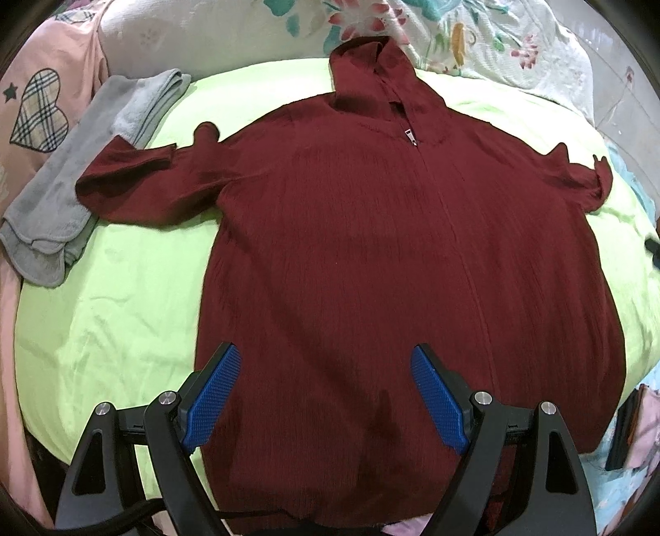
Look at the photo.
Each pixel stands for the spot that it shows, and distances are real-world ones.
The direct distance between the spot at pixel column 433, row 243 and the spot at pixel column 324, row 285 works out to 95 mm.
The spot at pixel column 303, row 132 sits deeper in the scene than the spot at pixel column 479, row 284, by 105 mm.
From the lens, the spot at pixel column 223, row 76 is about 388 mm away.
In this image, the depth of the spot at pixel column 324, row 285 is roughly 176 mm.
